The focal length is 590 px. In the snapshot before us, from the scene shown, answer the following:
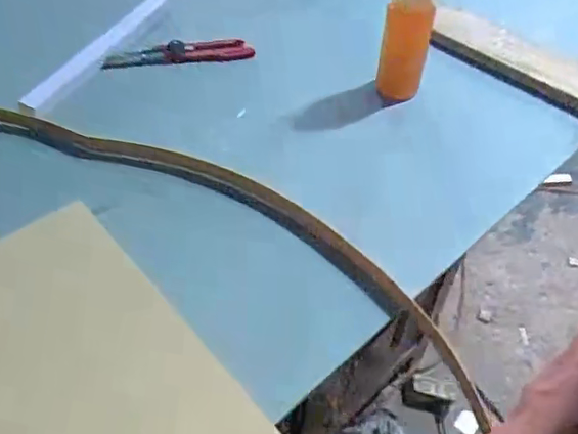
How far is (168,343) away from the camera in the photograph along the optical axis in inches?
26.65

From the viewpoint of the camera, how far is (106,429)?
66.8 cm

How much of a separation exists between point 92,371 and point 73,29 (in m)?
0.781

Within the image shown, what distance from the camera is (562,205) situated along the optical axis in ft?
5.742

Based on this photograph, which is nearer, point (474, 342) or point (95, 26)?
point (95, 26)

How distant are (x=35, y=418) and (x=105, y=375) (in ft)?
0.284

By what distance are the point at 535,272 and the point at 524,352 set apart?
0.872ft

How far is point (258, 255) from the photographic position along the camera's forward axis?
62.3cm

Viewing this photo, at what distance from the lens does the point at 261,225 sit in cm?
62.0

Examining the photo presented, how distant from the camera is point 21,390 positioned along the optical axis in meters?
0.664

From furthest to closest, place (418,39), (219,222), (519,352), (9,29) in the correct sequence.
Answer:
(519,352) → (9,29) → (418,39) → (219,222)

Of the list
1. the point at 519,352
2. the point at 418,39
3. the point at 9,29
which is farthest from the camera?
the point at 519,352

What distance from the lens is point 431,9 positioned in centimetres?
72.5

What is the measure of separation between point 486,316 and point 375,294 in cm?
106.0

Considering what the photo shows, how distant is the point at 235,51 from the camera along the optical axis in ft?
2.643

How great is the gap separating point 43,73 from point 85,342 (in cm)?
80.1

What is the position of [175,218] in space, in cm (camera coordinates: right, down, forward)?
(-12.4, 0.2, 64.8)

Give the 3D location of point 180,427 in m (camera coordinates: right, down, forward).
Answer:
(-0.122, 0.236, 0.666)

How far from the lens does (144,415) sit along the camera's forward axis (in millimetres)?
675

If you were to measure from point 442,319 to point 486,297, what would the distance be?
14.5cm

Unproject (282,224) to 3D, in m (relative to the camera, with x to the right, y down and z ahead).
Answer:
(-0.007, 0.008, 0.639)

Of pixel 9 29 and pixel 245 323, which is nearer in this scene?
pixel 245 323

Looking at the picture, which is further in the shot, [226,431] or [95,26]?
[95,26]
